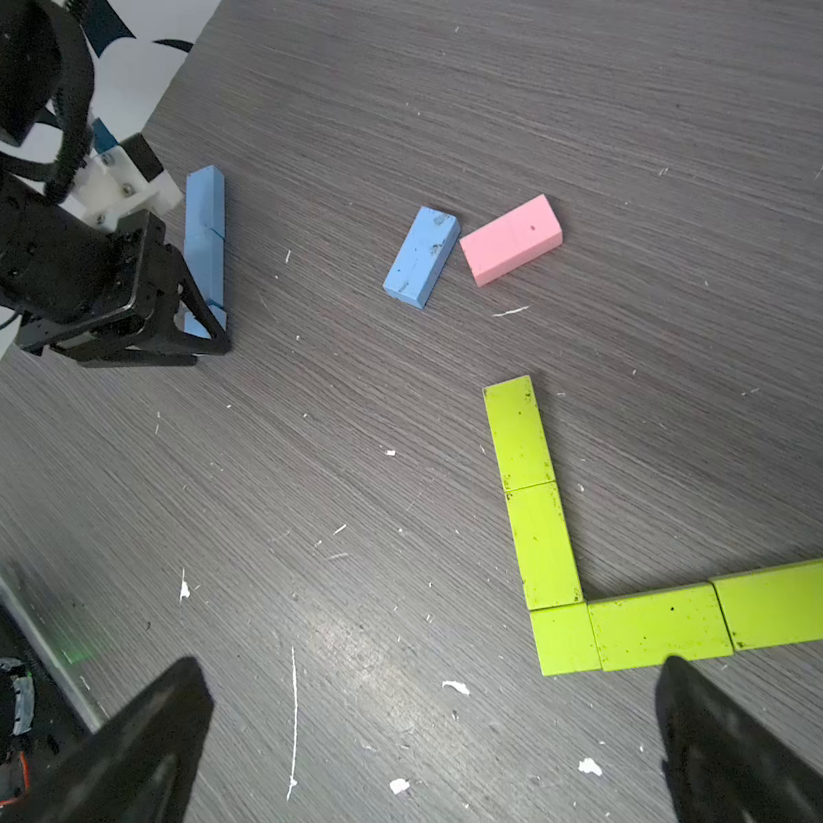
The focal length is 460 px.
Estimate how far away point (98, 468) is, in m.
0.39
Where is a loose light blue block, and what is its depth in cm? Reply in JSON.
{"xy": [423, 257], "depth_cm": 31.3}
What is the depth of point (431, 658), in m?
0.27
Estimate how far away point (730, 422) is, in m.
0.25
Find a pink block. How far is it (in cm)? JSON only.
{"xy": [509, 240], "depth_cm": 29.4}
